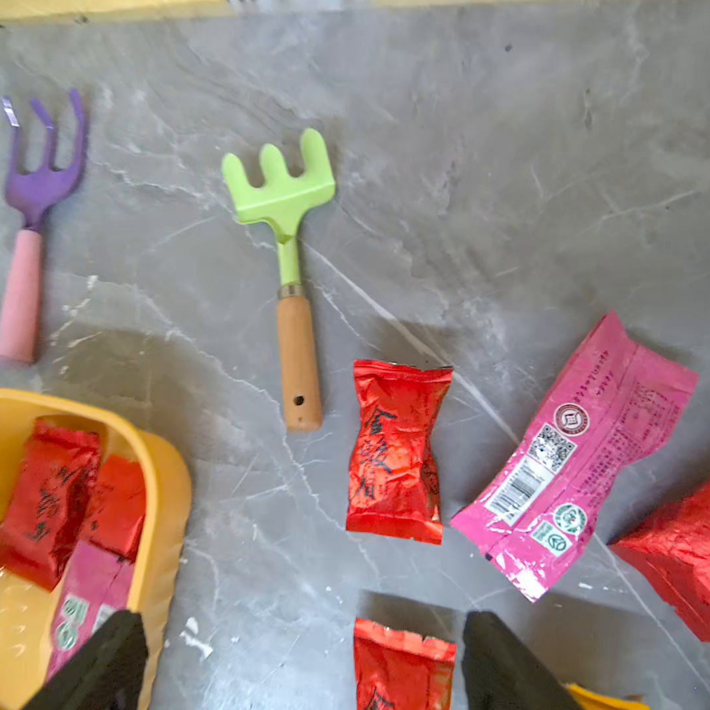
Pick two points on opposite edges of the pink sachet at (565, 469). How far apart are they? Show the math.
True span: about 13.3 cm
Edges: (495, 564), (653, 352)
Span in pixels = sqrt((653 - 495)^2 + (564 - 352)^2) = 264 px
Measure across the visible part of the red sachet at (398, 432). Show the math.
True span: about 8.9 cm
Edges: (392, 536), (403, 366)
Span in pixels = sqrt((403 - 392)^2 + (536 - 366)^2) = 170 px
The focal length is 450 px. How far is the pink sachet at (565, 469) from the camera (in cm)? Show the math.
Distance from the camera = focal length * true span / span in pixels = 450 * 13.3 / 264 = 22.7 cm
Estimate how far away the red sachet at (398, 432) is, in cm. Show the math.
Distance from the camera = focal length * true span / span in pixels = 450 * 8.9 / 170 = 23.6 cm
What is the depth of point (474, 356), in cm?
27.1
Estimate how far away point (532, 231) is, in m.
0.275
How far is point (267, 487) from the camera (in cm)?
29.0
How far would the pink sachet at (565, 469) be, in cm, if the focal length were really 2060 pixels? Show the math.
Distance from the camera = focal length * true span / span in pixels = 2060 * 13.3 / 264 = 103.8 cm
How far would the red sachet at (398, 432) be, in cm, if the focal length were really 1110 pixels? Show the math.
Distance from the camera = focal length * true span / span in pixels = 1110 * 8.9 / 170 = 58.1 cm
